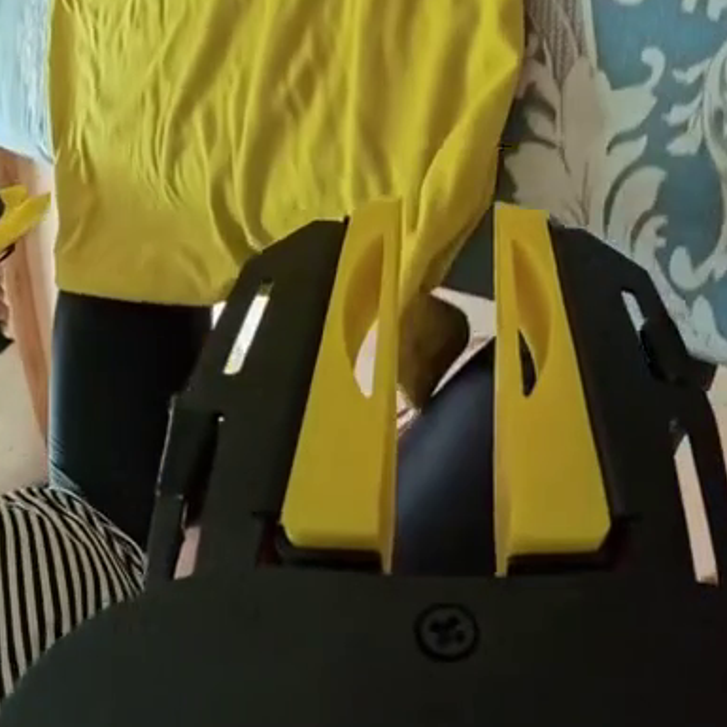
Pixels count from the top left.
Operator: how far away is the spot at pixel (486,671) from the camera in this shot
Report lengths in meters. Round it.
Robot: 0.05 m
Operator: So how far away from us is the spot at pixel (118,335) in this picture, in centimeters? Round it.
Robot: 53 cm
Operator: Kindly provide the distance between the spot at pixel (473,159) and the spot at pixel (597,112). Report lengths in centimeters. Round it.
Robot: 5 cm
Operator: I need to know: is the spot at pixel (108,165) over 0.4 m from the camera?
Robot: yes
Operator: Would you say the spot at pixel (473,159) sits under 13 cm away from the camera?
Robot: no
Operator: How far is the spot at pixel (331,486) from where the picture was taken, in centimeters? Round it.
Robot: 7 cm
